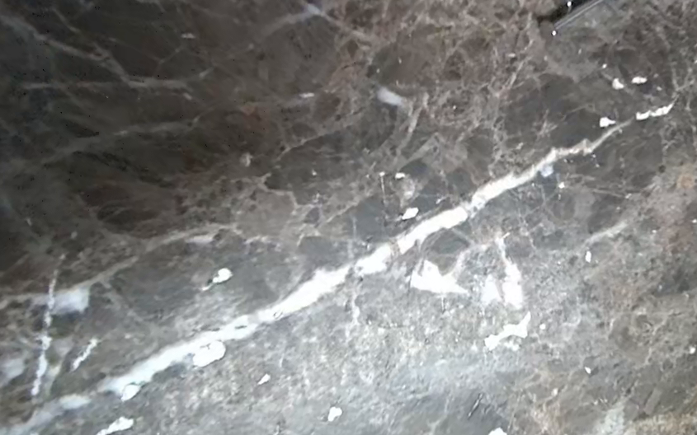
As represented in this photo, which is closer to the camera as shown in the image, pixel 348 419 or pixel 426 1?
pixel 426 1

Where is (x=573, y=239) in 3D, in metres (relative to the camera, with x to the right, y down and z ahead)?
(0.080, 0.007, 0.186)

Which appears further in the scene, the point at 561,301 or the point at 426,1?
the point at 561,301

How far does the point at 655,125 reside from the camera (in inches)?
7.21

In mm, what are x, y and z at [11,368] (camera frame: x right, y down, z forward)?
(-78, 33, 160)

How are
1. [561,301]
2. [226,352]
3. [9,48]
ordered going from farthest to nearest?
[561,301] → [226,352] → [9,48]

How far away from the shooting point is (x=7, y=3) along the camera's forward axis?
0.464 ft

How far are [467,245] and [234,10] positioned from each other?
0.094 m

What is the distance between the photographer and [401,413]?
186 mm

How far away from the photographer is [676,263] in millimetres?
198

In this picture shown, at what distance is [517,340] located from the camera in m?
0.190

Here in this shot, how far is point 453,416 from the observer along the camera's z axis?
0.627ft

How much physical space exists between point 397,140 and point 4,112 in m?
0.093

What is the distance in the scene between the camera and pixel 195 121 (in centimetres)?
15.4

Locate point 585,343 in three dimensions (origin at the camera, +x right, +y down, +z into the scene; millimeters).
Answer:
(88, 44, 197)

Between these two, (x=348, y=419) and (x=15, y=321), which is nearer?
(x=15, y=321)

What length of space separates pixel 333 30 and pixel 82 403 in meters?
0.112

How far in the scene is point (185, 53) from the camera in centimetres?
15.0

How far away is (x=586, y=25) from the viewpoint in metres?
0.169

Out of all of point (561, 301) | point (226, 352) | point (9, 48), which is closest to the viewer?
point (9, 48)

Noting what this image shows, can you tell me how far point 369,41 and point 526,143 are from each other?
6.0cm

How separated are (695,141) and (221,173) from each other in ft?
0.549
